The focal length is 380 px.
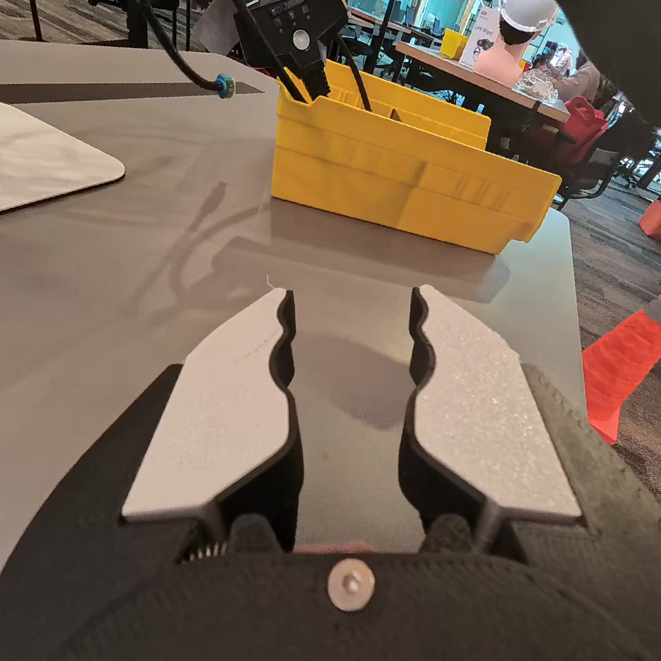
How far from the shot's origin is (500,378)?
0.278ft

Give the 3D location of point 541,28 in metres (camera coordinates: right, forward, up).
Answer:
(0.771, 1.295, 1.097)

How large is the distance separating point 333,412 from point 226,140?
1.256 feet

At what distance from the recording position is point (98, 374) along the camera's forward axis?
0.637ft

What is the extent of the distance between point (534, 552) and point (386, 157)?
13.76 inches

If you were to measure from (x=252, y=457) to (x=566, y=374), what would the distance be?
305 millimetres

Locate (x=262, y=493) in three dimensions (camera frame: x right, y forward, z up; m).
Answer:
(-0.012, 0.070, -0.029)

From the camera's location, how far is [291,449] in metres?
0.072

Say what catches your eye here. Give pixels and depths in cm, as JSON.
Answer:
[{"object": "grey counter", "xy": [48, 309], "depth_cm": 21.5}, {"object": "black switch", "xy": [298, 21], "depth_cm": 28.8}, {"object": "yellow bin", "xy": [390, 172], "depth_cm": 35.5}]

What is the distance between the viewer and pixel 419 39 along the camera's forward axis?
475.8 cm

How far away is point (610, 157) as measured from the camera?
6.881 ft

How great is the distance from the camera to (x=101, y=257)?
25.4 centimetres

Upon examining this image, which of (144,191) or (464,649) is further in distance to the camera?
(144,191)

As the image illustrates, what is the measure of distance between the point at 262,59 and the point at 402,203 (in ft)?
0.565

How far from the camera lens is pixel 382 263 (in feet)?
1.141

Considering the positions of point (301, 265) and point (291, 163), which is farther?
point (291, 163)

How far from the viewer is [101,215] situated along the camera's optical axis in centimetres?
28.6

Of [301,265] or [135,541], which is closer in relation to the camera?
[135,541]
